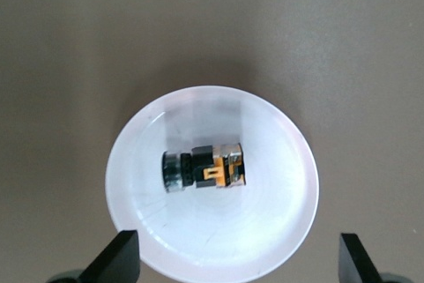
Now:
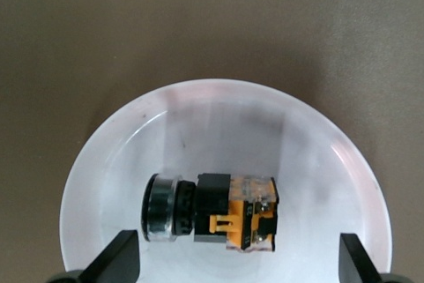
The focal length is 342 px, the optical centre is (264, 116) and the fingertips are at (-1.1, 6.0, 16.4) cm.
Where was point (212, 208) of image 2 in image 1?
[204, 165]
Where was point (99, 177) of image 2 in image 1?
[127, 161]
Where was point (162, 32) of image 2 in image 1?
[152, 61]
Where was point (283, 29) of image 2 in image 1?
[229, 48]
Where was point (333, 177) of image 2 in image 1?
[276, 136]
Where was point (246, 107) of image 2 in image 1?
[215, 101]
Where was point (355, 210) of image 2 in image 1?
[293, 153]
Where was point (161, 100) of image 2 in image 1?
[159, 106]
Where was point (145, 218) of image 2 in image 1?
[165, 178]
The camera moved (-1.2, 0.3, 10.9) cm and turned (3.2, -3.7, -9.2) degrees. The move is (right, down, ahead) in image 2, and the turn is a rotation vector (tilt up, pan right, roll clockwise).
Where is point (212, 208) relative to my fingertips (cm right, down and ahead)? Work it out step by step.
In image 1: (204, 165)
Lens distortion: small
Corrected for the turn = (204, 165) rotated by (-3.2, 3.7, 9.2) degrees = (217, 176)
Disparity in y = 176 - 208 = -32 px
Pixels from centre = 176 - 116 = 60 px
Depth = (focal length * move down - pixels from centre * move ahead) / disparity = (342 * 0.3 - 60 * 10.9) / (-32) = (102.6 - 654) / (-32) = -551.4 / (-32) = 17.2 cm
Right of the camera = (x - centre x) * depth / focal length = (212 - 264) * 17.2 / 342 = -2.6 cm
Down from the camera = (y - centre y) * depth / focal length = (208 - 116) * 17.2 / 342 = 4.6 cm
Offset = (right, down, depth) - fingertips = (-2.6, 4.6, 17.2) - (-1.1, 6.0, 16.4) = (-1.5, -1.4, 0.8) cm
Between the fingers? maybe
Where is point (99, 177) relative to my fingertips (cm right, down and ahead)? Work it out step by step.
In image 1: (127, 161)
Lens distortion: small
Corrected for the turn = (127, 161) rotated by (-3.2, 3.7, 9.2) degrees = (144, 159)
Disparity in x = 144 - 99 = 45 px
Pixels from centre = 144 - 264 = -120 px
Depth = (focal length * move right - pixels from centre * move ahead) / disparity = (342 * (-1.2) - (-120) * 10.9) / 45 = (-410.4 - (-1308)) / 45 = 897.6 / 45 = 19.9 cm
Right of the camera: about -9.8 cm
Down from the camera: about 3.6 cm
Offset = (right, down, depth) - fingertips = (-9.8, 3.6, 19.9) - (-1.1, 6.0, 16.4) = (-8.7, -2.4, 3.5) cm
Between the fingers? no
